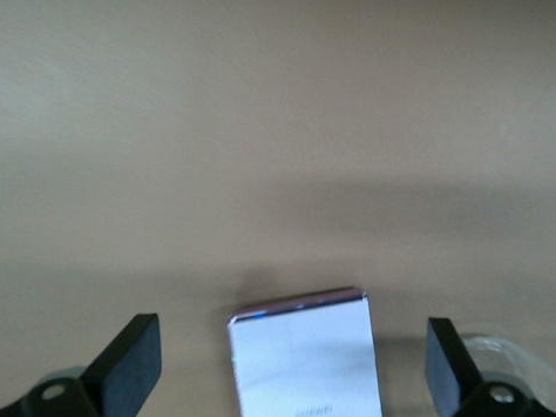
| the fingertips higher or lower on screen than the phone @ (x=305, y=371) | higher |
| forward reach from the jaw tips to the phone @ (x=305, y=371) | 7.4cm |
